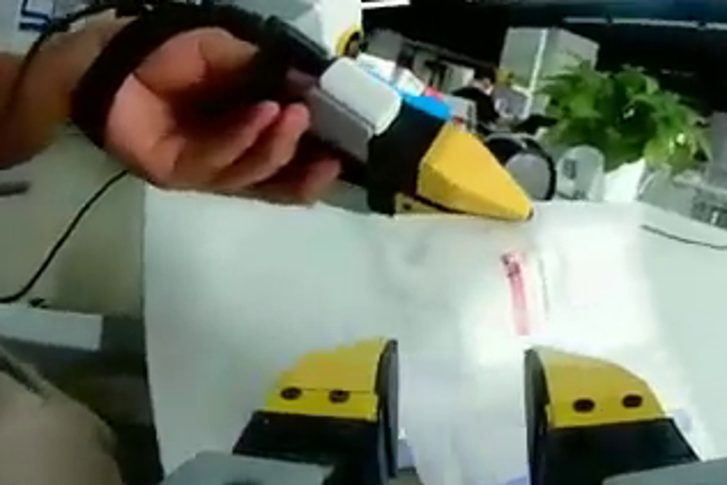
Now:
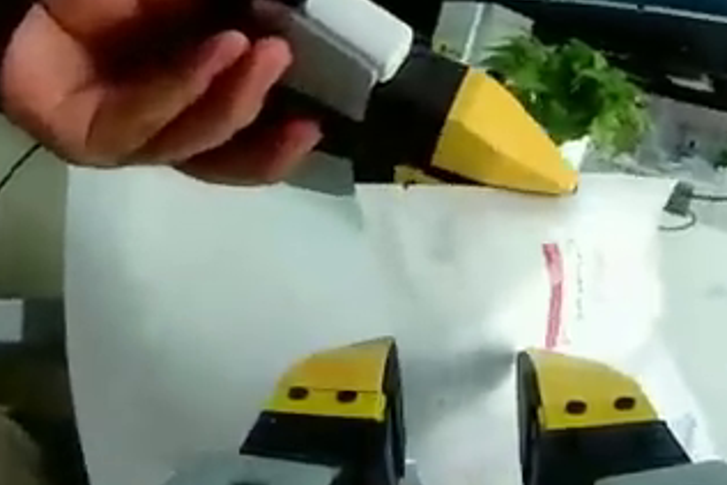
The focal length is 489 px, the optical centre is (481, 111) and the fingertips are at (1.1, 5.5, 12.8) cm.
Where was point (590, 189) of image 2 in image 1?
[549, 215]
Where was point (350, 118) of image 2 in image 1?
[359, 159]
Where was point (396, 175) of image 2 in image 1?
[396, 202]
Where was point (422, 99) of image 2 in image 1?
[402, 149]
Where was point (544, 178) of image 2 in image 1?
[502, 207]
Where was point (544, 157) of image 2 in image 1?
[501, 190]
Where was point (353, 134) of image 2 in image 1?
[364, 169]
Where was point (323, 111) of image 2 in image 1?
[340, 153]
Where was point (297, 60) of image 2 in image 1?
[315, 120]
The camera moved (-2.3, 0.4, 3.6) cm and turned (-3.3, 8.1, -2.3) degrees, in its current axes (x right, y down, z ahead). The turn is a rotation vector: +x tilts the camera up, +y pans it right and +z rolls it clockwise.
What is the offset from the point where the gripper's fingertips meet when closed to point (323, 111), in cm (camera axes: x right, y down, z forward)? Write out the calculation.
Match in image 1: (340, 153)
Lens distortion: too large to triangulate
Depth by eye ~ 14.3 cm
Right of the camera ~ -4.8 cm
Down from the camera ~ 0.0 cm
From the fingertips = (right, down, depth) - fingertips = (-4.8, 0.0, 14.3) - (1.1, 5.5, 12.8) = (-5.9, -5.5, 1.5) cm
Between the fingers? no
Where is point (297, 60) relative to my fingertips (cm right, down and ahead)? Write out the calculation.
Match in image 1: (315, 120)
Lens distortion: too large to triangulate
Depth by eye ~ 13.5 cm
Right of the camera ~ -5.4 cm
Down from the camera ~ -1.5 cm
From the fingertips = (right, down, depth) - fingertips = (-5.4, -1.5, 13.5) - (1.1, 5.5, 12.8) = (-6.5, -7.0, 0.7) cm
Between the fingers? no
